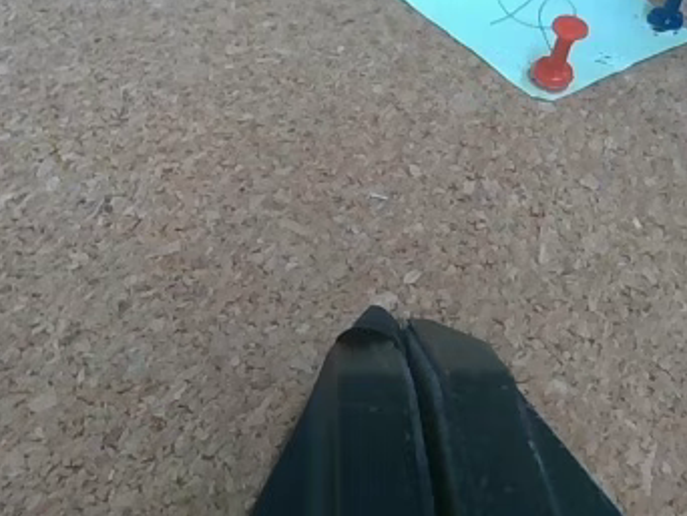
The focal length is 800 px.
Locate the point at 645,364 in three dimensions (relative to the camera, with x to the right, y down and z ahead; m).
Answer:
(0.043, 0.015, 0.112)

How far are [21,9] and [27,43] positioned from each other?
13mm

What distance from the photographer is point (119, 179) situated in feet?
0.415

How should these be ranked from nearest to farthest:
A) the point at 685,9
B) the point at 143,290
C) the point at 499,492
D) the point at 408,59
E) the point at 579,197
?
the point at 499,492 → the point at 143,290 → the point at 579,197 → the point at 408,59 → the point at 685,9

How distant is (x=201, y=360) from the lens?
0.105m

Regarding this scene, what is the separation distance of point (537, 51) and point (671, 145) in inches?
1.37

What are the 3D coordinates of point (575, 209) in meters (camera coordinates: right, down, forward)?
(0.038, -0.008, 0.133)

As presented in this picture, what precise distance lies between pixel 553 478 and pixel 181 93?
101 mm

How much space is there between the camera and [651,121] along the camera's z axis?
0.501 feet

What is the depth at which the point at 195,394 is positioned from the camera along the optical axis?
0.332 feet

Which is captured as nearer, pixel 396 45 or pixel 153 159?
pixel 153 159

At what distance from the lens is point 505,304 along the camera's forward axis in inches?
4.60

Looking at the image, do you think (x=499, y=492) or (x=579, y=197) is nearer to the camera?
(x=499, y=492)

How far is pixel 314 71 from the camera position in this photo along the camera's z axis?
0.152 metres

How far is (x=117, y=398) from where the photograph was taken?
9.9 cm

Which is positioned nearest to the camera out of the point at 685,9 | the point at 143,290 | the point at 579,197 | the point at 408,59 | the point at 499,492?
the point at 499,492

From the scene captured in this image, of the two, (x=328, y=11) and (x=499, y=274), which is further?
(x=328, y=11)

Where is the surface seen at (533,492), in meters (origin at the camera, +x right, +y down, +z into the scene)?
(0.016, 0.020, 0.067)

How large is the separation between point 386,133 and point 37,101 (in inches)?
2.41

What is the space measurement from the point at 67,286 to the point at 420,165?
61 mm

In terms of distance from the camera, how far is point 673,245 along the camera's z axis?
0.424ft

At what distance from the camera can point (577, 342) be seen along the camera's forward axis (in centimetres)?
11.3
